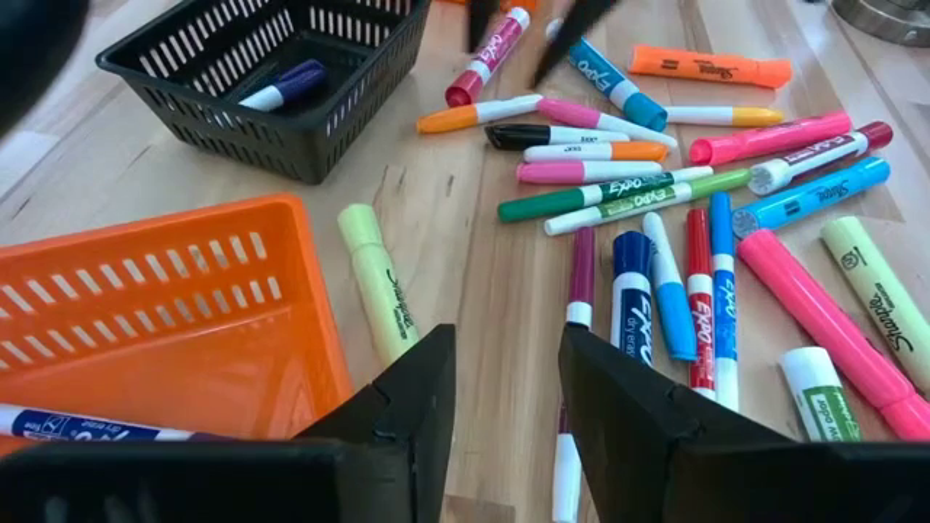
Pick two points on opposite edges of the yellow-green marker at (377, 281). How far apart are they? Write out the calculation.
Real size ≈ 1.7 cm
Endpoints: (359, 288), (396, 275)
Size in pixels = √((396 − 359)² + (288 − 275)²) = 39 px
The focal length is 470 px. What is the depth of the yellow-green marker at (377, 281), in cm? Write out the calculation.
Depth = focal length × real size ÷ size in pixels = 470 × 1.7 ÷ 39 = 20.5 cm
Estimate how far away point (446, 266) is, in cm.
22.8
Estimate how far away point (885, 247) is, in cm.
26.3
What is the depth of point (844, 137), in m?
0.294
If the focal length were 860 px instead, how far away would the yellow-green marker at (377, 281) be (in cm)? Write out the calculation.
Depth = focal length × real size ÷ size in pixels = 860 × 1.7 ÷ 39 = 37.5 cm
